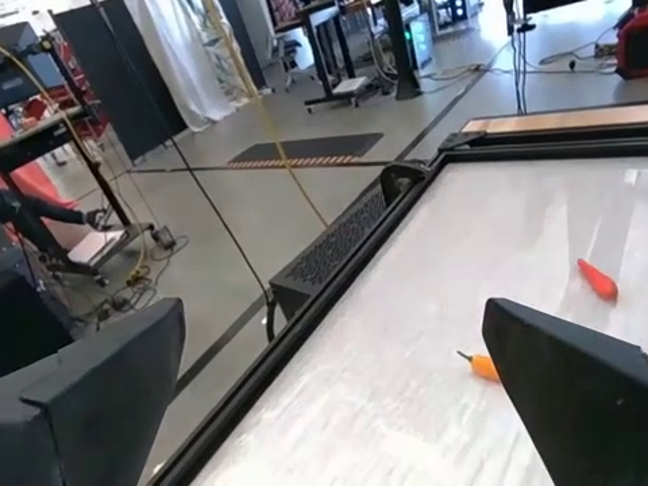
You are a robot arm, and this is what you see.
Operator: Depth check: is the spot at [168, 282] in front of the spot at [500, 389] from the camera's point of view? Yes or no?
Robot: No.
Operator: Depth check: is the spot at [96, 417] in front of the spot at [103, 272] from the camera's point of view? Yes or no?
Robot: Yes.
Operator: Along the viewing direction, how far away is the spot at [172, 257]?
Robot: 9.0 feet.
Operator: What is the direct line distance between the spot at [289, 227] and the spot at [96, 417]?
Robot: 8.3 feet.
Operator: Checking: how far is the spot at [289, 227] from my camera right now?
Robot: 8.5 feet.
Operator: Estimate depth: the spot at [316, 185].
Robot: 9.7 feet.
